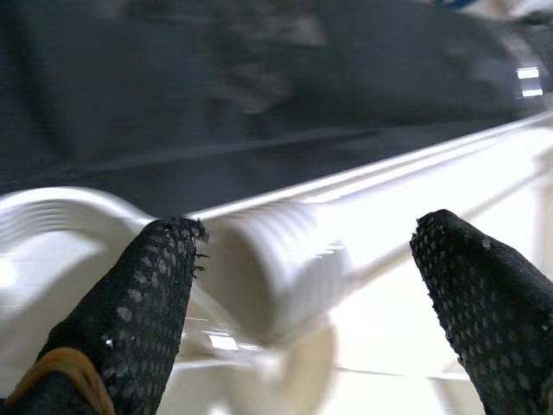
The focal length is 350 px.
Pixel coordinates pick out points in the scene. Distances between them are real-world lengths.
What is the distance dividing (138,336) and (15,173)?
0.089 meters

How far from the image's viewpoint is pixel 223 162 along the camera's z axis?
16.4 centimetres

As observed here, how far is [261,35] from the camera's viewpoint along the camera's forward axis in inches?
8.15

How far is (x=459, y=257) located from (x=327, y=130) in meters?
0.137

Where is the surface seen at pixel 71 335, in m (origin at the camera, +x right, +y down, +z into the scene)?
(-0.035, 0.023, 0.059)

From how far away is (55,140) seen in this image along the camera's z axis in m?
0.130

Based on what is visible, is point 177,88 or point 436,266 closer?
point 436,266

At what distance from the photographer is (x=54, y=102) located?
13.5cm

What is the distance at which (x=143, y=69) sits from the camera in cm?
15.9

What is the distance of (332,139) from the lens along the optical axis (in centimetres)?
20.5

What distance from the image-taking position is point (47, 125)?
0.429 ft

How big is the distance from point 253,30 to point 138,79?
0.083 m

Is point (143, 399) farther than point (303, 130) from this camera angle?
No

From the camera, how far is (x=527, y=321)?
2.40 inches

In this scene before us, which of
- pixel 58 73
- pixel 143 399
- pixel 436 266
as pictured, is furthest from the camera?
pixel 58 73

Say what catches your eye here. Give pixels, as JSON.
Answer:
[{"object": "loose leg", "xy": [285, 269]}]

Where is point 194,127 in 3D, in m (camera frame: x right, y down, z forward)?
(-0.039, -0.035, 0.163)
